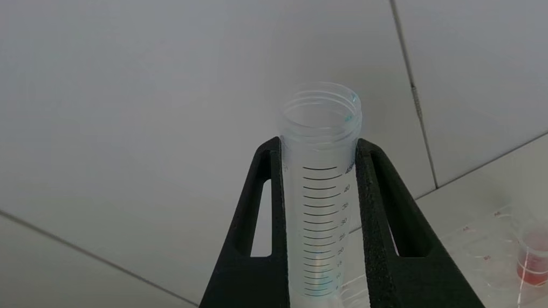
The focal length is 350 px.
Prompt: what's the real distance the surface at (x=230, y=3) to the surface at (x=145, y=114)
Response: 115 millimeters

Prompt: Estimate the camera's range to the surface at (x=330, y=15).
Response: 271 millimeters

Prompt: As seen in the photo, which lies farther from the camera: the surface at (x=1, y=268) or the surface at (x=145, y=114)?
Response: The surface at (x=1, y=268)

